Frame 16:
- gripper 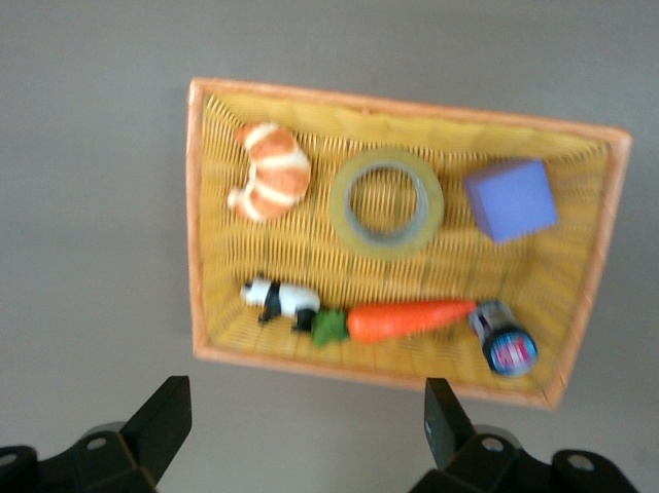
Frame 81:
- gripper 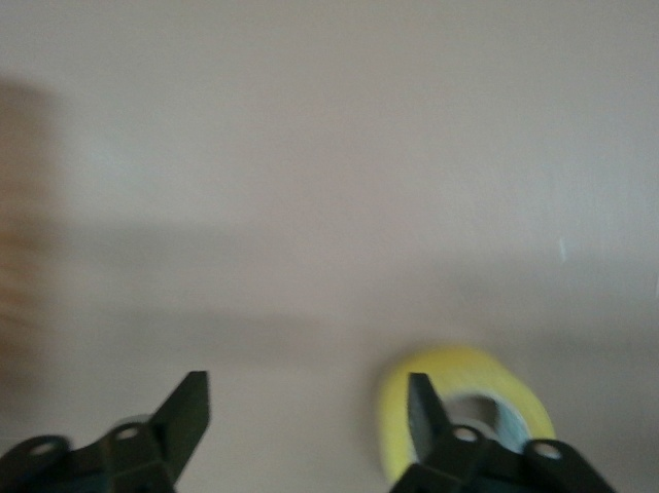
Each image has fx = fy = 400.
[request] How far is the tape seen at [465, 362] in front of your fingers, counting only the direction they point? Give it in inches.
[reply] 4.4 in
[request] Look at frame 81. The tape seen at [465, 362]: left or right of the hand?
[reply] Right
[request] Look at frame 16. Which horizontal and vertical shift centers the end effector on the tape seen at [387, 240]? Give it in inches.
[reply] Right 2.6 in, then up 2.0 in
